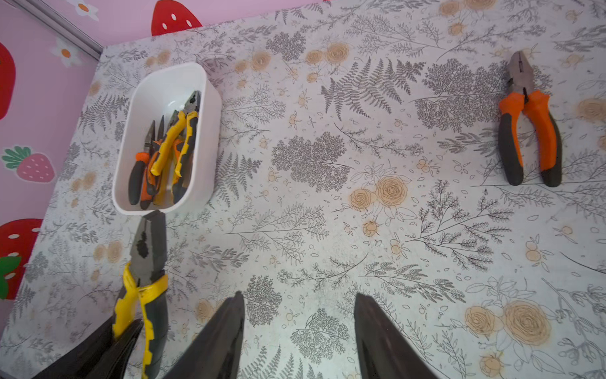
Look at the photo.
The point at (452, 141) or the point at (217, 230), farther from camera?
The point at (217, 230), I'd say.
depth from camera for the point at (445, 68)
Give it in m.
I'd estimate 0.330 metres.
Out of the point at (254, 52) and the point at (431, 66), which is closer in?
The point at (431, 66) is closest.
I want the one farther from the camera, the point at (448, 162) or the point at (259, 134).
I think the point at (259, 134).
Tell me the distance between the point at (452, 141) and the point at (217, 230). Give it in m.
~0.369 metres
What distance separates the point at (445, 68) from the point at (431, 66)? Give it in m.
roughly 0.018 metres
